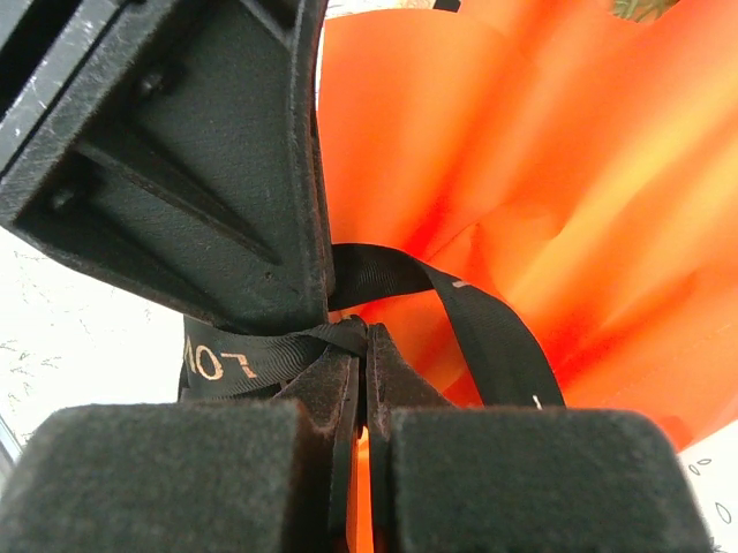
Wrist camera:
**Question:** Where is the paper at <710, 460> left-right relative to the gripper fingers, and how far?
**Answer:** right 6 in

**Question:** the depth at the paper at <710, 460>?
**Answer:** 8 in

